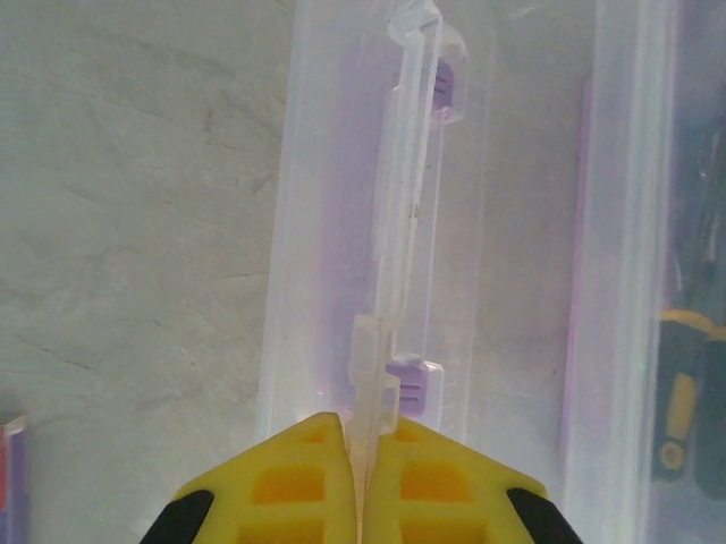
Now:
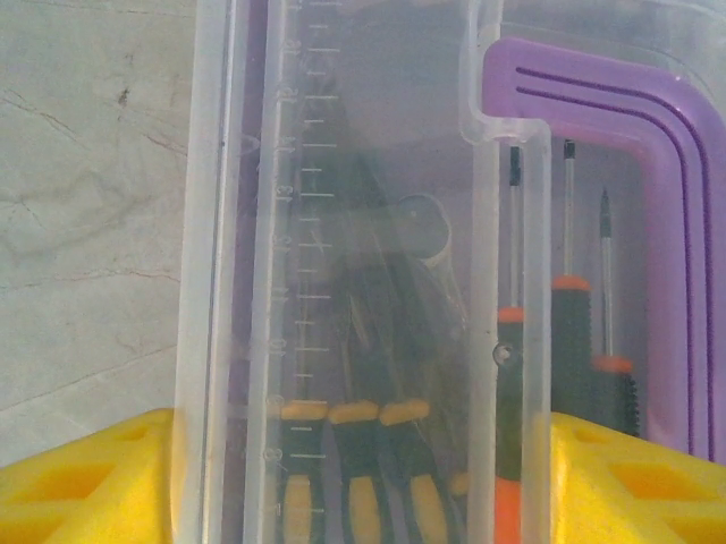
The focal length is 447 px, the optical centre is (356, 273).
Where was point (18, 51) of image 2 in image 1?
[338, 19]
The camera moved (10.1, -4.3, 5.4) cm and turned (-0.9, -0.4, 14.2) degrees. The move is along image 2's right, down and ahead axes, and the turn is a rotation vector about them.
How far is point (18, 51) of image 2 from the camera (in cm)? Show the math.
In image 1: (338, 19)
Lens distortion: small
Without the rotation = (338, 19) rotated by (0.9, 0.4, -14.2) degrees = (278, 22)
Disparity in x = 278 - 18 = 260 px
Pixels from centre = 278 - 356 = -78 px
Depth = (focal length * move right - pixels from centre * move ahead) / disparity = (447 * 10.1 - (-78) * 5.4) / 260 = (4514.7 - (-421.2)) / 260 = 4935.9 / 260 = 19.0 cm
